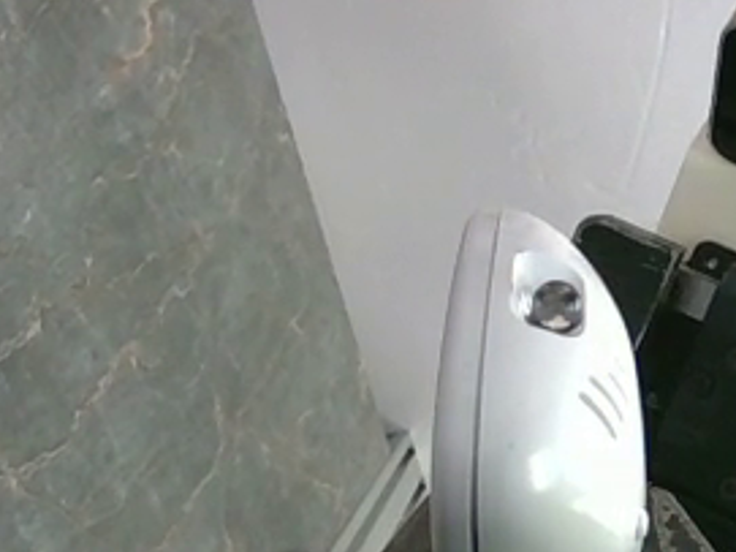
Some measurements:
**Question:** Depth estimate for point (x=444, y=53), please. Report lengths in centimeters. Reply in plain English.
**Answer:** Estimated at 75.9 centimeters.

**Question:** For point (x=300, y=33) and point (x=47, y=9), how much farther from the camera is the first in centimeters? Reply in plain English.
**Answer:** Depth difference is 28.5 centimeters.

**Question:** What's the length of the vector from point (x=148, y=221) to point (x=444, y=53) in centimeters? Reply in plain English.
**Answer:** I get 31.2 centimeters.

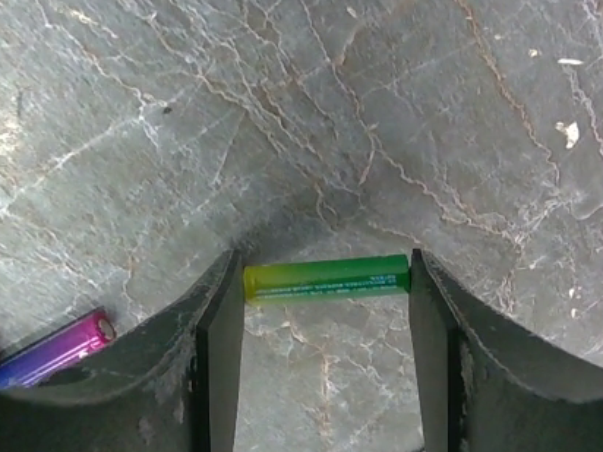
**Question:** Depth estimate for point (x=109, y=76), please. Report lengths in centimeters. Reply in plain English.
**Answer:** Estimated at 12.3 centimeters.

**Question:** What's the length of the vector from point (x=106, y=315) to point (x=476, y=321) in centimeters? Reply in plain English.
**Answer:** I get 9.8 centimeters.

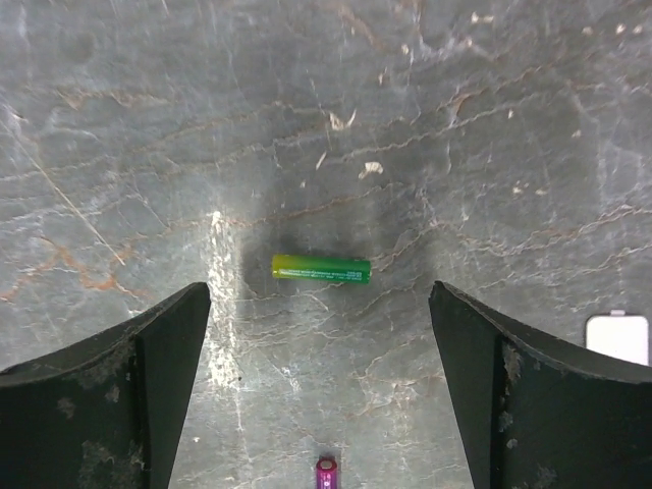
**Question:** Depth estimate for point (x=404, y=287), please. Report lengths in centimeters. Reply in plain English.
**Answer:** Estimated at 18.2 centimeters.

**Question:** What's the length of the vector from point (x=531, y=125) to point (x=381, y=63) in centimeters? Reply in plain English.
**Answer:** I get 7.0 centimeters.

